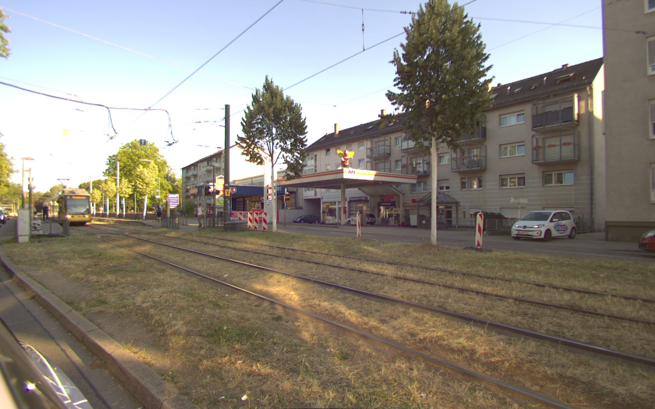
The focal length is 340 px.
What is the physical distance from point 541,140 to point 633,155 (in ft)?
56.4

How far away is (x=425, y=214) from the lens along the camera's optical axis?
4012cm

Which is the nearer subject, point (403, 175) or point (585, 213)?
point (585, 213)

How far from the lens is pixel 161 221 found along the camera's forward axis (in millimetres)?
28496

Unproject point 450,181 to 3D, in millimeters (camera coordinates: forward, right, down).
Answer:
(37532, 14107, -2340)

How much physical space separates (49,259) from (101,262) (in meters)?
1.78

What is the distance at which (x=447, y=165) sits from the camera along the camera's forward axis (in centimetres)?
3781

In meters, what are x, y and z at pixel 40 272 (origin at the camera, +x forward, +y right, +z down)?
(7.81, -6.47, 1.53)

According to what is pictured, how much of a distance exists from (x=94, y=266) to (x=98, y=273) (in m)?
1.67

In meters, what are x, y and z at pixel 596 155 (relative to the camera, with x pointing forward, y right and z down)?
(27.80, 22.35, -3.81)

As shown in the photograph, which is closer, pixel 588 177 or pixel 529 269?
pixel 529 269

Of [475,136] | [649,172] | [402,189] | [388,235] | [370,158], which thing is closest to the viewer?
[475,136]

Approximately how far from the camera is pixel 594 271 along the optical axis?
7.13m

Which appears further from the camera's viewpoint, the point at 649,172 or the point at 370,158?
the point at 370,158

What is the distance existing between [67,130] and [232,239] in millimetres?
10635

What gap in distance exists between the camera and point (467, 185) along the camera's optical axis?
35982mm

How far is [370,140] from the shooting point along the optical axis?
46775 millimetres

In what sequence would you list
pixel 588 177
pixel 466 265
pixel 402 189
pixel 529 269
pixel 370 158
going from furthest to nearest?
pixel 370 158 → pixel 402 189 → pixel 588 177 → pixel 466 265 → pixel 529 269

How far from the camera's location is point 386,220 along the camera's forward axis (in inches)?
1746

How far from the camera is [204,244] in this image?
1449 centimetres

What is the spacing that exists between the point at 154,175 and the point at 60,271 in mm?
34989

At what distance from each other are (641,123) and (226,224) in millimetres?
21339

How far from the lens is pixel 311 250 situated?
40.3 feet
